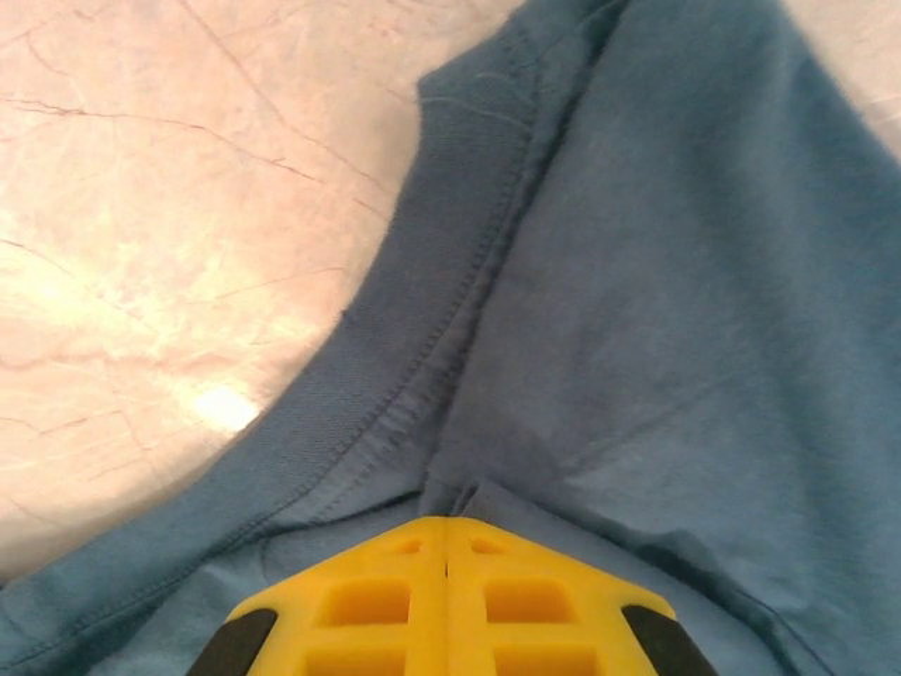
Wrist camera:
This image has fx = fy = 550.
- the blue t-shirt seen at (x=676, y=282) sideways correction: right 4.3cm
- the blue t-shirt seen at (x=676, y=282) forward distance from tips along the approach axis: 3.0cm
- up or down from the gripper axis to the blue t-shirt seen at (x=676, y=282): up
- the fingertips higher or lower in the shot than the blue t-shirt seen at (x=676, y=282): lower
